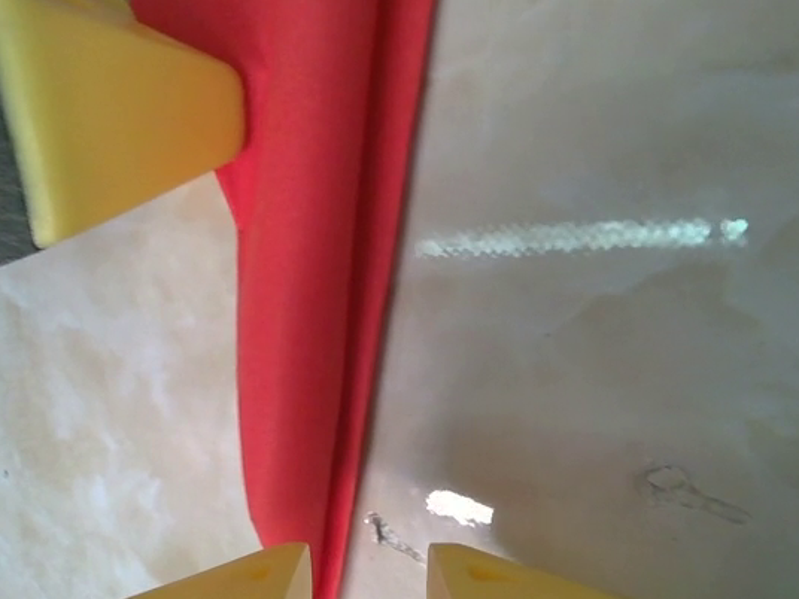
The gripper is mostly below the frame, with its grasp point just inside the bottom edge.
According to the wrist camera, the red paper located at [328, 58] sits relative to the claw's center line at three inches up.
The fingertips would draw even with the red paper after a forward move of one inch.
